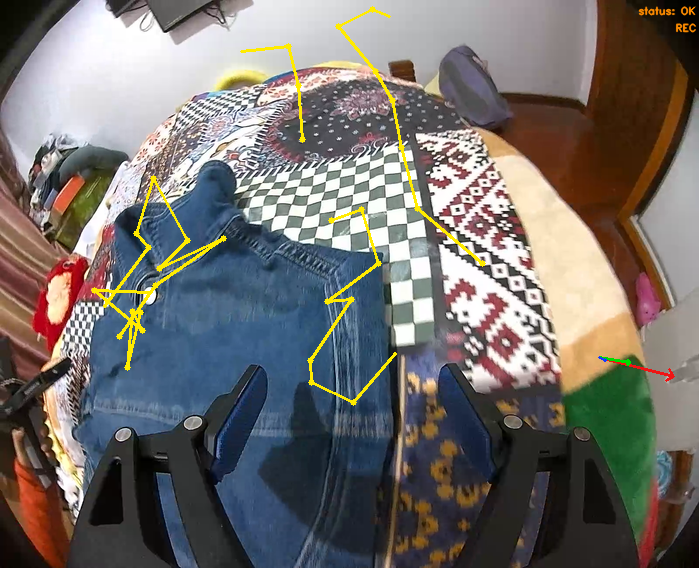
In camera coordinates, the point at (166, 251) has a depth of 22.8 centimetres.
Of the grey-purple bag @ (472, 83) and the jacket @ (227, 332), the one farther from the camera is the grey-purple bag.
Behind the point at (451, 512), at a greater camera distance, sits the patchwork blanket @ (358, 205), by 11.2 centimetres.
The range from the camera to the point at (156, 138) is 46.2 centimetres.
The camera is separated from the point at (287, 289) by 19.4 centimetres.
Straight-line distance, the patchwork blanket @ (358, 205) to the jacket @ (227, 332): 14.7 centimetres.
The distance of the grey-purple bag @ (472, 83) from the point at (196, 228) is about 132.7 centimetres.
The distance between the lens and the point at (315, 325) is 16.9 centimetres.
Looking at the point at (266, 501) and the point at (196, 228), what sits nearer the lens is the point at (266, 501).
